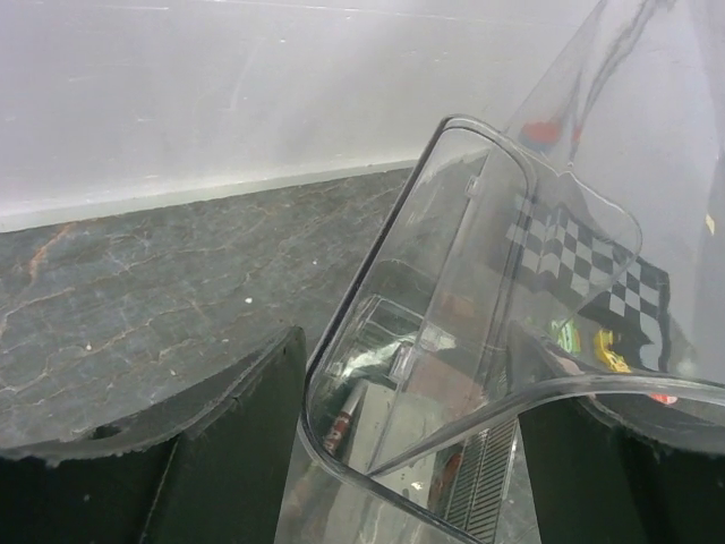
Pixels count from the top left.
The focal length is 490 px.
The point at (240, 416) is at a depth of 94 mm.
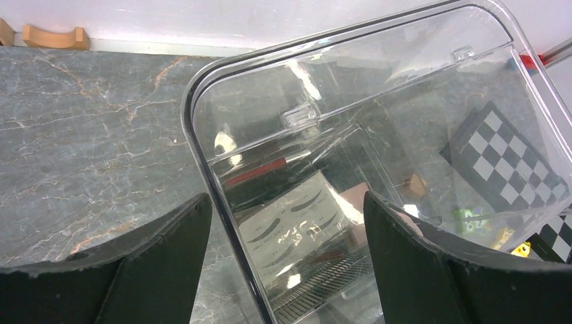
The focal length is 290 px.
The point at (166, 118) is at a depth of 451 mm.
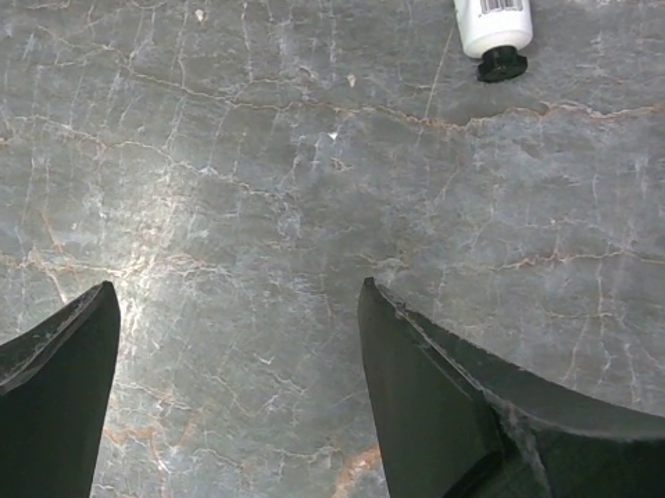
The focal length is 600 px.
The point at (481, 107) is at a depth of 248 mm.
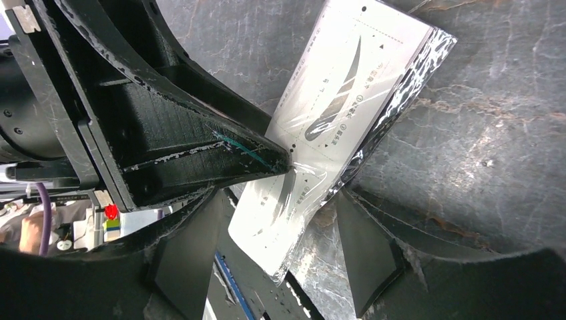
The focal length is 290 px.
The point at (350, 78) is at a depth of 126 mm.
